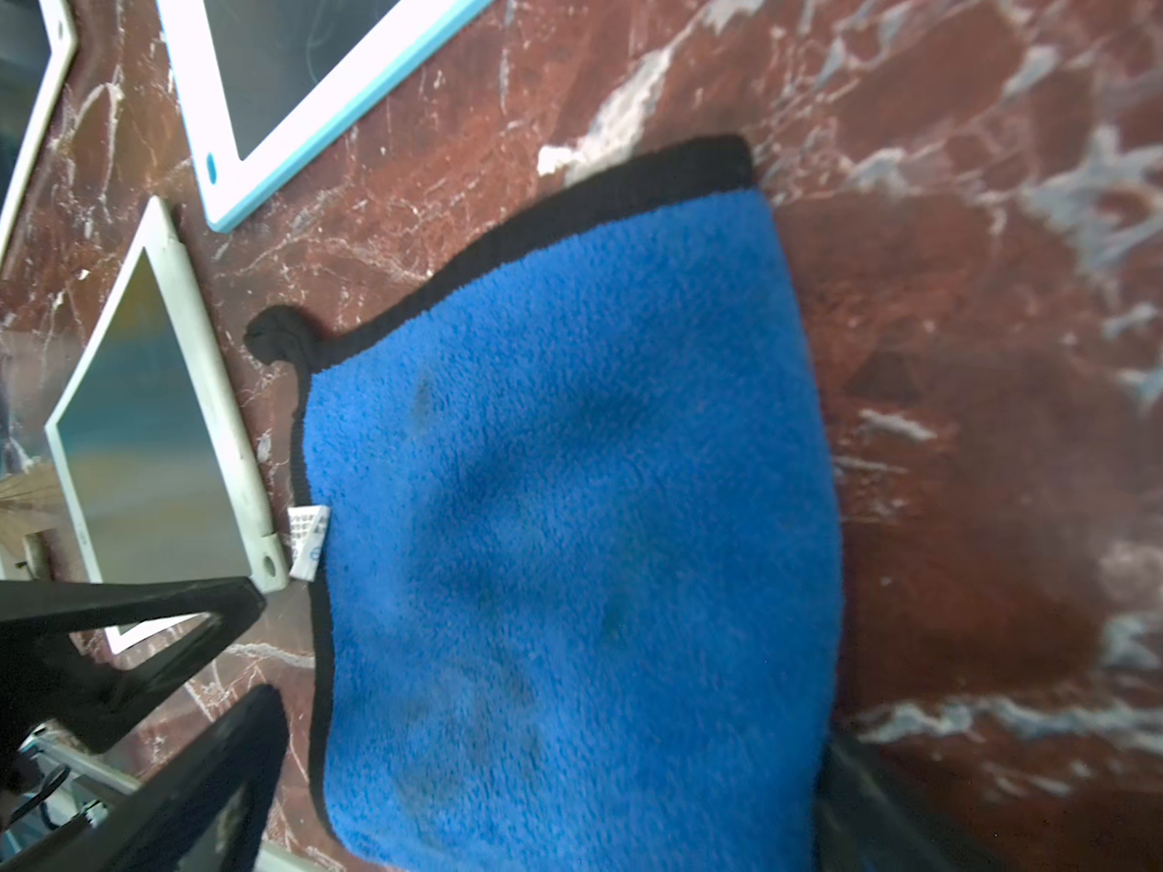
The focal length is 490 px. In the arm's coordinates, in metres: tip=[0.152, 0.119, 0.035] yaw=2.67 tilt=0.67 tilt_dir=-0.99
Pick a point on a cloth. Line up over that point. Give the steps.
Cloth: at (573, 529)
Where the gripper would land: (555, 675)
Gap right in the picture: about 0.002 m
Gap up in the picture: about 0.029 m
Picture right, in the arm's axes = (cos(yaw), sin(yaw)) = (cos(2.67), sin(2.67)) = (-0.891, 0.454)
Picture up, in the arm's axes = (-sin(yaw), cos(yaw)) = (-0.454, -0.891)
Move = gap right * picture right + gap up * picture up = 0.002 * (-0.891, 0.454) + 0.029 * (-0.454, -0.891) = (-0.015, -0.025) m
Goal = tip + move = (0.152, 0.119) + (-0.015, -0.025) = (0.137, 0.094) m
Length of the move = sqrt((-0.015)^2 + (-0.025)^2) = 0.029 m
Lined up before moving (within 0.02 m)? 0.029 >= 0.02, so no
